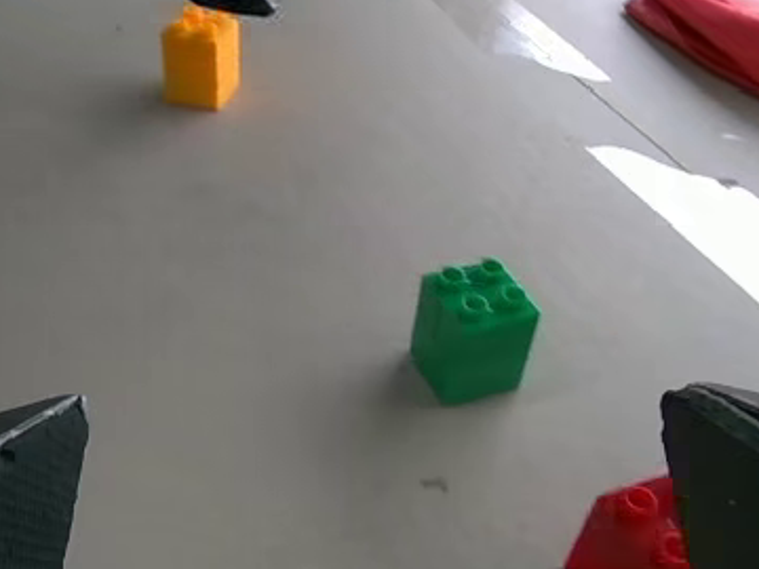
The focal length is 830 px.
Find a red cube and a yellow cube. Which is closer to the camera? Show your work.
Red cube: at (637, 563), depth ≈ 21.0 cm
Yellow cube: at (201, 55), depth ≈ 42.1 cm
Compare the depths: 21.0 < 42.1
Closer to the camera: red cube
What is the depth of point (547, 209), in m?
0.381
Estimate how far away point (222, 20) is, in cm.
43.1
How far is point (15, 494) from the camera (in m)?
0.078
